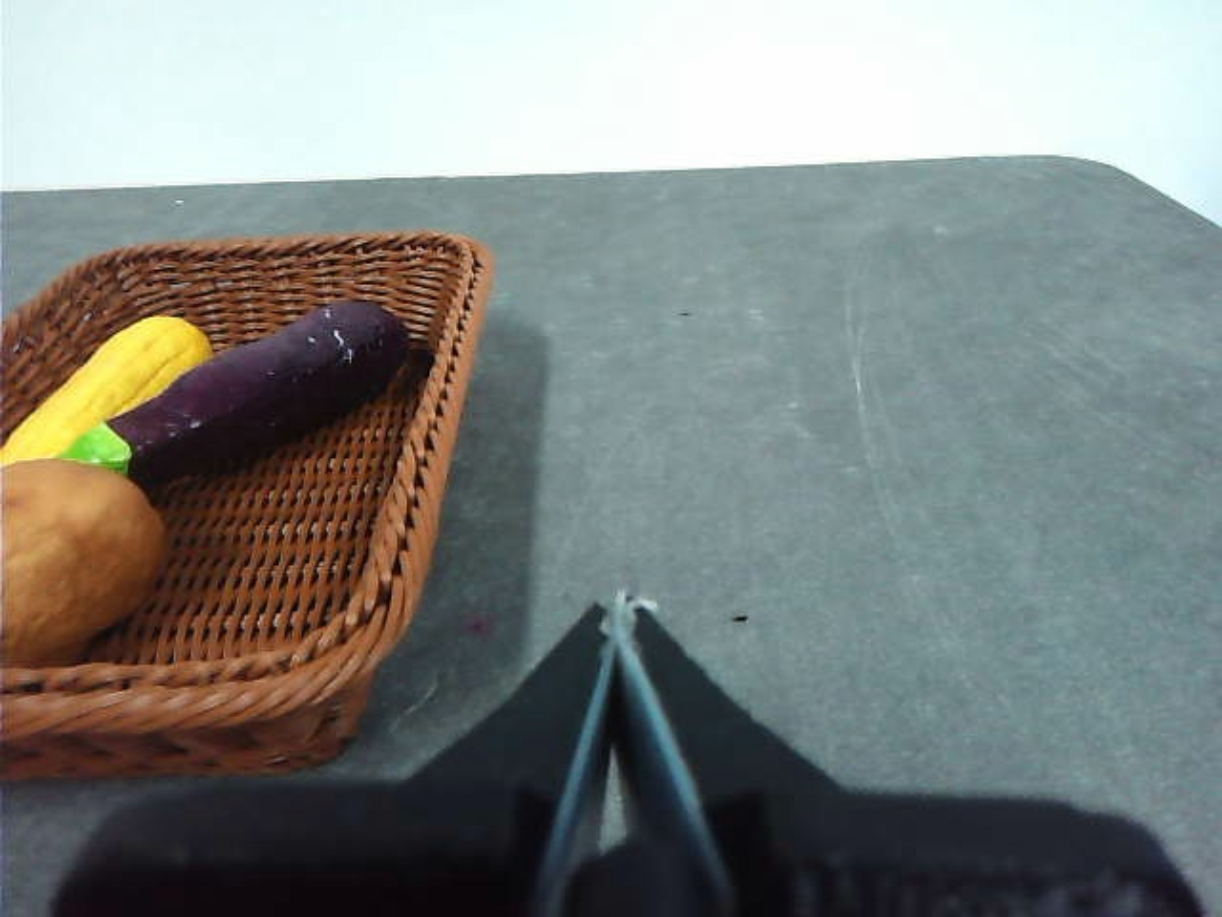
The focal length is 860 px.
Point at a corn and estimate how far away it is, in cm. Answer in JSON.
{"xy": [105, 383], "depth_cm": 32.4}
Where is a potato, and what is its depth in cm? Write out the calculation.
Position in the image: (67, 554)
Opposite edges: (83, 465), (83, 650)
Size in pixels = 650 - 465 = 185 px
True size ≈ 5.4 cm
Distance from the camera = focal length * true size / size in pixels = 860 * 5.4 / 185 = 25.1 cm
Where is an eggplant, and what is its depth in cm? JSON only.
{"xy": [258, 392], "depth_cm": 32.4}
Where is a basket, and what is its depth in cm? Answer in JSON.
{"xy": [411, 518], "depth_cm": 24.0}
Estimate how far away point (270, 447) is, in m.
0.344
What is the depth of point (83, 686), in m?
0.192
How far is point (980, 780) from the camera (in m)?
0.240
